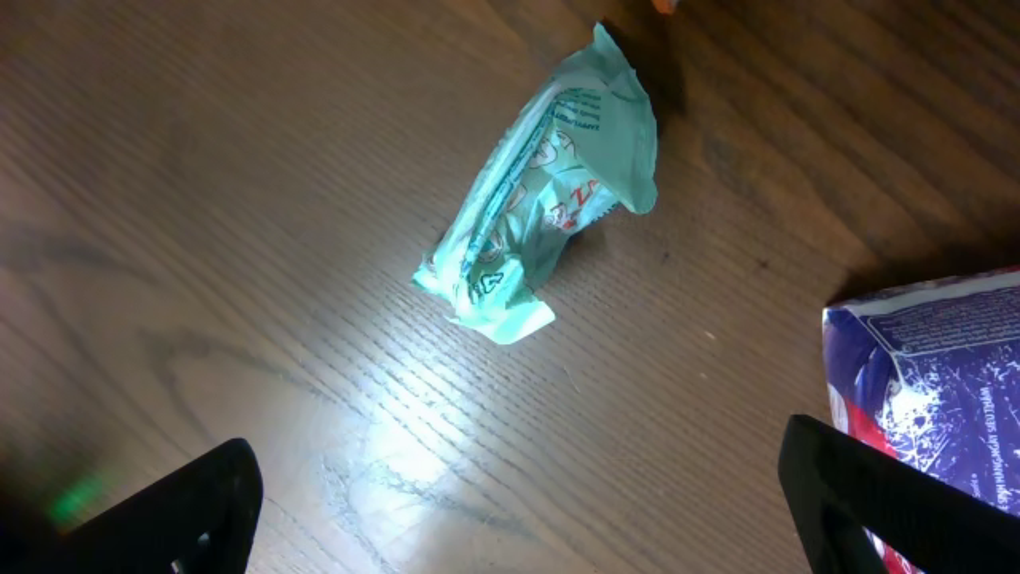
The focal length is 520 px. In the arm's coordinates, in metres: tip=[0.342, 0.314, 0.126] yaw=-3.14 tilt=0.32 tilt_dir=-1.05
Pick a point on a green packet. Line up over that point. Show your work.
Green packet: at (533, 200)
Where the gripper would land: (557, 319)
Offset right in the image: about -0.007 m
Offset up in the image: about 0.051 m
Image right, in the arm's axes = (cos(yaw), sin(yaw)) = (cos(-3.14), sin(-3.14)) = (-1.000, -0.002)
Image up, in the arm's axes = (-sin(yaw), cos(yaw)) = (0.002, -1.000)
Move = offset right * image right + offset up * image up = -0.007 * (-1.000, -0.002) + 0.051 * (0.002, -1.000) = (0.007, -0.051) m
Target = tip + move = (0.342, 0.314) + (0.007, -0.051) = (0.349, 0.263) m
Distance to move = sqrt(0.007^2 + (-0.051)^2) = 0.051 m
Lined up to begin with (within 0.02 m)? 0.051 >= 0.02, so no
